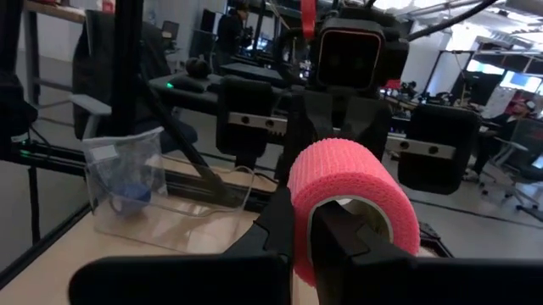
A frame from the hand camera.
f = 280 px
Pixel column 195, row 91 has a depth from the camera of 96.5 centimeters.
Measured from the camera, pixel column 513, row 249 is 246.4 centimeters away.
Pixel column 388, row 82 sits 21.7 centimeters from the camera.
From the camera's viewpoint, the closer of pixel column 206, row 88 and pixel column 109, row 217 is pixel column 109, row 217.
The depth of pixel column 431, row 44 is 454.2 centimeters.
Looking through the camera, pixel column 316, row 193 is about 9.1 centimeters away.
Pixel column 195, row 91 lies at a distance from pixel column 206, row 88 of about 6.2 centimeters.
